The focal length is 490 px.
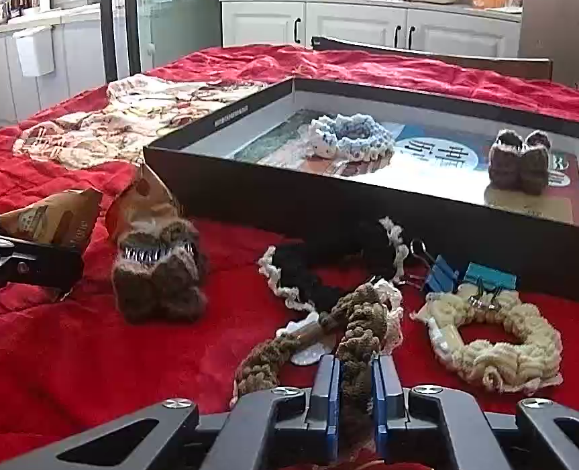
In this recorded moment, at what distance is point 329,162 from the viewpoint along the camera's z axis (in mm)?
372

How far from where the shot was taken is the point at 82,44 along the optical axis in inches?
97.39

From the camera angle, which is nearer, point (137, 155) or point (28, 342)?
point (28, 342)

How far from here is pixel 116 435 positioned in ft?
0.25

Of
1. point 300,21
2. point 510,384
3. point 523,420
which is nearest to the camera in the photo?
point 523,420

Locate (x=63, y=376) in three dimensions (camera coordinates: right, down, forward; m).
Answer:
(-0.100, 0.060, 0.196)

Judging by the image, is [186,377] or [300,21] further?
[300,21]

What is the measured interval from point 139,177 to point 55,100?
9.906ft

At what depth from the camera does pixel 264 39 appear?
2.15 m

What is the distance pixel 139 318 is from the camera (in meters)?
0.23

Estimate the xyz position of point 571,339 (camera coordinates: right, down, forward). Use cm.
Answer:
(12.8, 4.8, 20.0)

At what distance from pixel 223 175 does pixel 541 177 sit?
0.699 feet

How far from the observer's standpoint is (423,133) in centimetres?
41.9

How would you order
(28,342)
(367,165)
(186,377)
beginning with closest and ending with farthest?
(186,377), (28,342), (367,165)

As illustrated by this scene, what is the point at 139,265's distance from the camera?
0.22 m

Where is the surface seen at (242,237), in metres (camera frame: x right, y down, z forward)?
(-0.028, 0.001, 0.295)

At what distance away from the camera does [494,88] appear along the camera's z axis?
0.60 meters

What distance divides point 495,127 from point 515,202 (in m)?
0.12

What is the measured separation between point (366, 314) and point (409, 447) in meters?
0.06

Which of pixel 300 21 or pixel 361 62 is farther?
pixel 300 21

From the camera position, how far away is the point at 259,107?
0.44m

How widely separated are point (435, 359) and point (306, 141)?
10.10 inches
